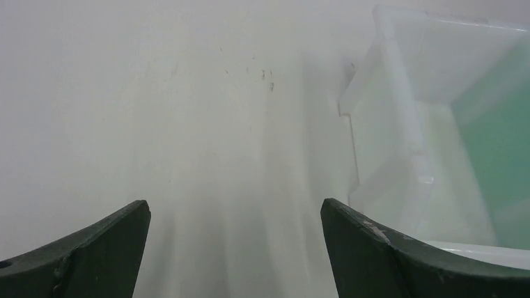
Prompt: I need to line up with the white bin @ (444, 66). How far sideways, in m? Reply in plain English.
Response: 0.168 meters to the right to line up with the white bin @ (444, 66).

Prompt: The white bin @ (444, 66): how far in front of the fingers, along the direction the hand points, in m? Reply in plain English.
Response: 0.133 meters along the approach axis.

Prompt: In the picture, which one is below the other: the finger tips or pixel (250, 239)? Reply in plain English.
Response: In the picture, pixel (250, 239) is below the finger tips.

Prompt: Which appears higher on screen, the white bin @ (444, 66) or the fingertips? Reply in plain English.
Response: The white bin @ (444, 66) is higher in the image.

